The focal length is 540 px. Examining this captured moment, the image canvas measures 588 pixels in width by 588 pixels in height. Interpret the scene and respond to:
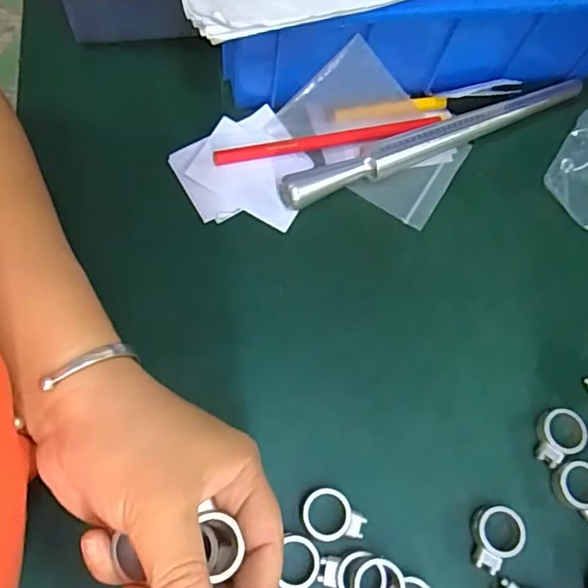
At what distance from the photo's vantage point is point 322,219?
35.4 cm

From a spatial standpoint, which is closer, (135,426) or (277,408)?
(135,426)

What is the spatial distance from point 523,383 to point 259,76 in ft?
0.85

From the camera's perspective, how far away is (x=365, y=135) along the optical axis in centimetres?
36.8

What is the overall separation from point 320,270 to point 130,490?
187mm

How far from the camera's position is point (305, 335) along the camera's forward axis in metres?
0.32

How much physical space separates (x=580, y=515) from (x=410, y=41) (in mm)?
293

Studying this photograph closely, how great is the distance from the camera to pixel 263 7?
0.952 ft

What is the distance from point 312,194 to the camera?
342 mm

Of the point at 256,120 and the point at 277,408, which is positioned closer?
the point at 277,408

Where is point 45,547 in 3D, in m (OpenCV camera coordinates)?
(-0.126, 0.128, 0.271)

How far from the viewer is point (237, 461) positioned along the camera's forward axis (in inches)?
8.64

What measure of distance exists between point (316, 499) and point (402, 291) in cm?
13.6

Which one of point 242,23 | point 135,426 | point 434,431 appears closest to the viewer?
point 135,426

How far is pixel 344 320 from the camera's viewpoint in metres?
0.33

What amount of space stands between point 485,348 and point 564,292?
6.8 centimetres

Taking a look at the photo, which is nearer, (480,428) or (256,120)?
(480,428)

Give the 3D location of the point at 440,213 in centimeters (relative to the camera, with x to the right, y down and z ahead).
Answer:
(9.7, -5.3, 36.3)

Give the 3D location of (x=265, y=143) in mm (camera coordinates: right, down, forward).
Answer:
(-19, -98, 357)

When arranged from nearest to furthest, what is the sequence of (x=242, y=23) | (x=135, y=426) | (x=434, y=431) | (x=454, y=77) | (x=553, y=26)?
(x=135, y=426) → (x=242, y=23) → (x=434, y=431) → (x=553, y=26) → (x=454, y=77)

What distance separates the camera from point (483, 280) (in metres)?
0.35

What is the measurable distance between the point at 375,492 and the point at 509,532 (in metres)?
0.07

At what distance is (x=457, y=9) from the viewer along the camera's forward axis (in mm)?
317
